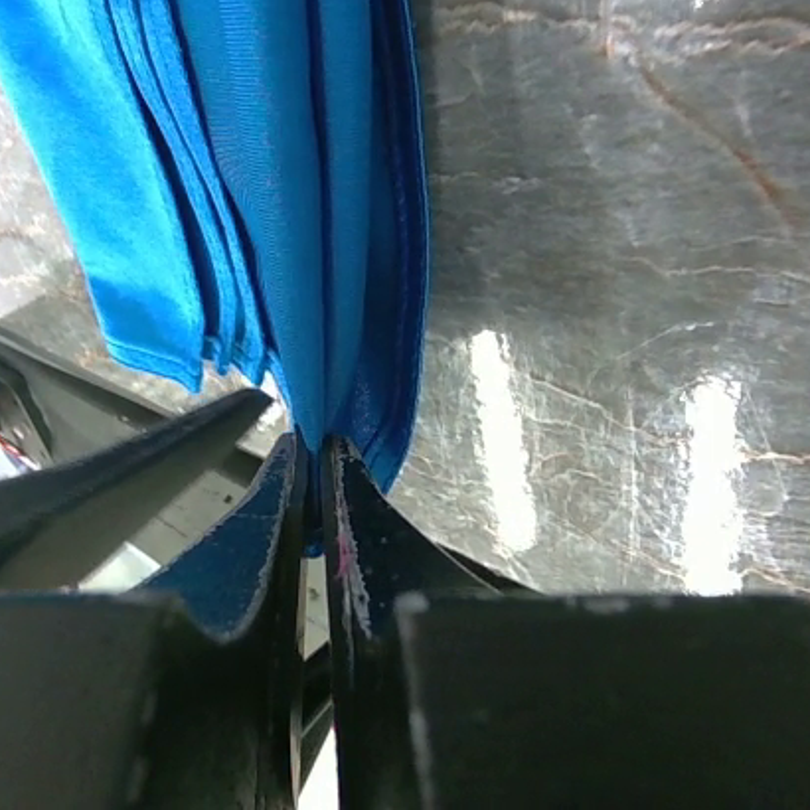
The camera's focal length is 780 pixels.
In which direction and by how much should the end effector translate sideways to align with the cloth at <196, 28>?
(a) left: 2.4 cm (b) right: 2.4 cm
a
What's the along-axis gap between the gripper tips and the cloth at <196, 28>?
(a) 4.8 cm (b) 7.1 cm (c) 10.5 cm
b
